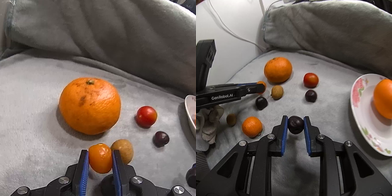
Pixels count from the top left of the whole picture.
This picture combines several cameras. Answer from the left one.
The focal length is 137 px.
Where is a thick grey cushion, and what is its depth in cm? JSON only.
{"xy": [103, 30], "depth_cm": 21.2}
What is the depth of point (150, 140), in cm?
18.9
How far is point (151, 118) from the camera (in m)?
0.19
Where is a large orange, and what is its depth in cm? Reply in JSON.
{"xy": [89, 105], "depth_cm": 13.2}
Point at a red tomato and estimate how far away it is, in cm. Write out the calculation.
Pixel: (146, 116)
Endpoints: (140, 127), (151, 107)
Apparent size = √((151 − 140)² + (127 − 107)²) = 23 px
Physical size ≈ 3.4 cm
Distance from the camera = focal length × physical size ÷ apparent size = 137 × 3.4 ÷ 23 = 20.3 cm
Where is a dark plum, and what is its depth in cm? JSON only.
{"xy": [160, 138], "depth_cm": 18.0}
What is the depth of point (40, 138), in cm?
14.0
